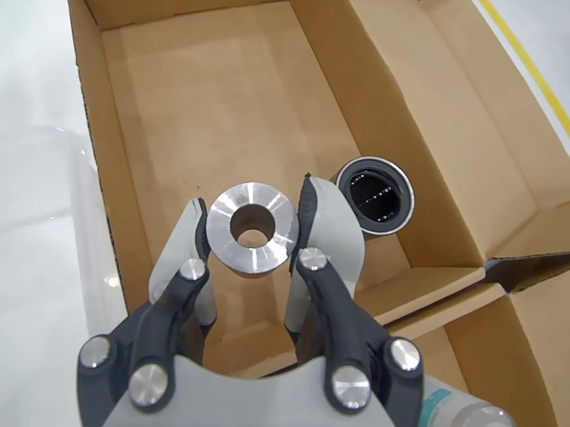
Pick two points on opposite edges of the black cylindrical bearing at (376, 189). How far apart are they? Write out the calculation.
Physical size ≈ 5.1 cm
Edge pixels: (357, 158), (400, 229)
Apparent size = √((400 - 357)² + (229 - 158)²) = 83 px
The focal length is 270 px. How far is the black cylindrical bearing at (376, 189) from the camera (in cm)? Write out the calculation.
Distance from the camera = focal length × physical size / apparent size = 270 × 5.1 / 83 = 16.6 cm
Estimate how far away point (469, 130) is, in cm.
23.5
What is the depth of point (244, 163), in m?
0.236
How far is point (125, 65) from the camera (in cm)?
25.0
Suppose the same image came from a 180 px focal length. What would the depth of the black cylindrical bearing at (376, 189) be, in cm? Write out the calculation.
Distance from the camera = focal length × physical size / apparent size = 180 × 5.1 / 83 = 11.1 cm
